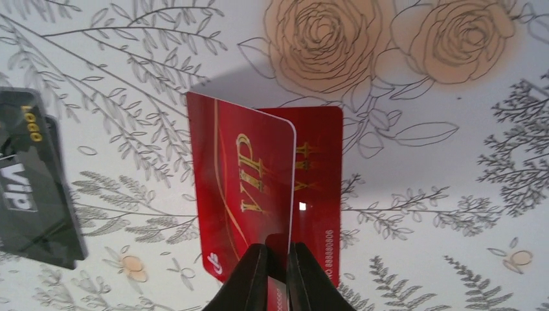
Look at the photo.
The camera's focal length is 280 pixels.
(1) In a horizontally flipped copy of this photo, which side of the black card at x=39, y=231 would the red card at x=317, y=121 be on: left or right?
Solution: left
(2) In image terms, which way, left or right, should the gripper shift to go from the black card at x=39, y=231 over to the red card at x=317, y=121?
Solution: right
(3) Using screen coordinates where y increases downward, is the dy needed to move a cursor from the black card at x=39, y=231 to the red card at x=317, y=121 positive or negative?
Solution: negative
